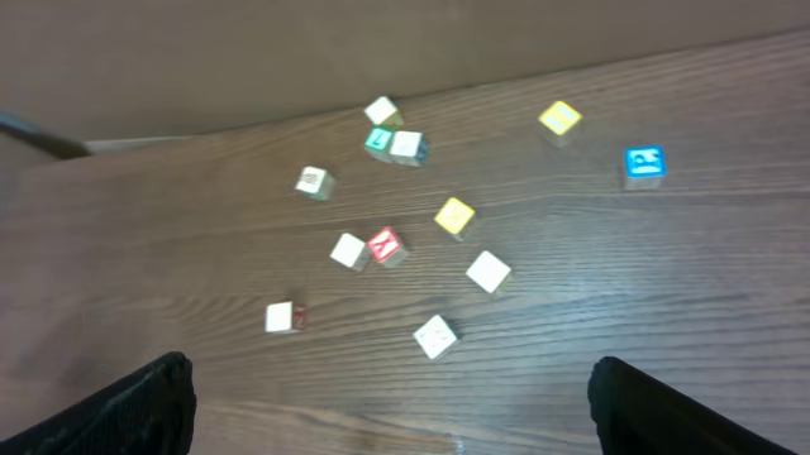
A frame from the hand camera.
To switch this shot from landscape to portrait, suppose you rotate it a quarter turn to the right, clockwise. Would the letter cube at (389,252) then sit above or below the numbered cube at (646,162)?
above
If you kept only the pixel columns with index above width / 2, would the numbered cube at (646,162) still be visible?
yes
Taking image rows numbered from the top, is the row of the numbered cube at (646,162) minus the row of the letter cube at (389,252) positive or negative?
negative
